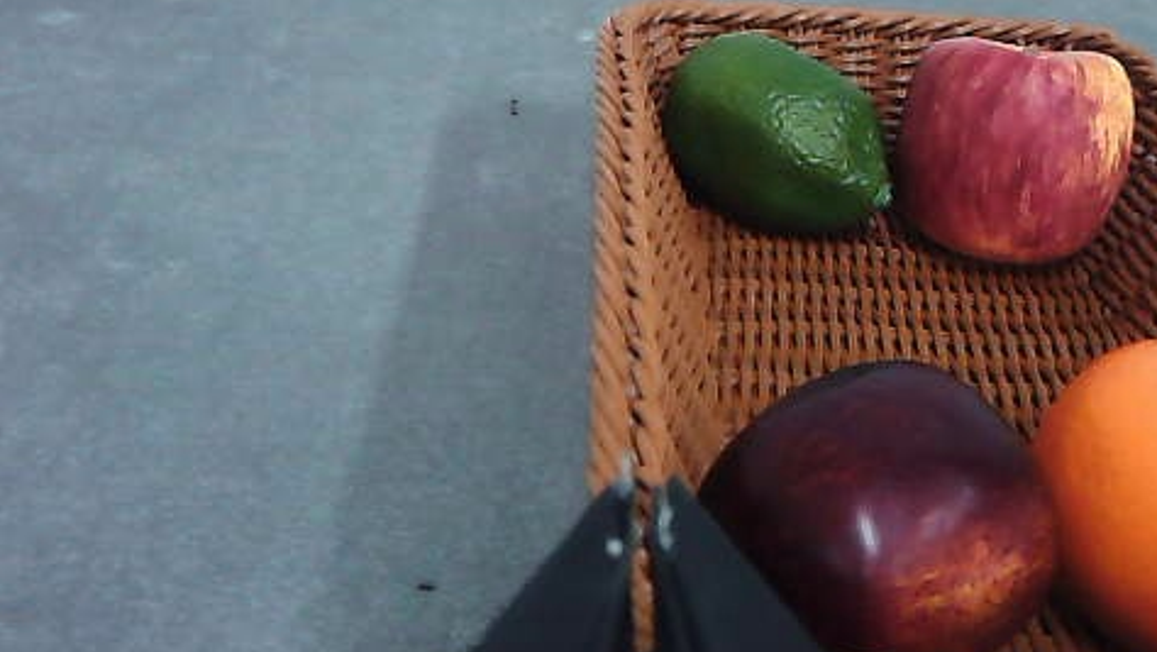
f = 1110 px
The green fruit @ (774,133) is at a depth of 0.347 m.
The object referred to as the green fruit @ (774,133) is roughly 0.082 m long.
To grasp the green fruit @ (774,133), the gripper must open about 0.058 m.
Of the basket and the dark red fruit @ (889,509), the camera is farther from the basket.
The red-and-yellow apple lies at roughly 0.331 m from the camera.
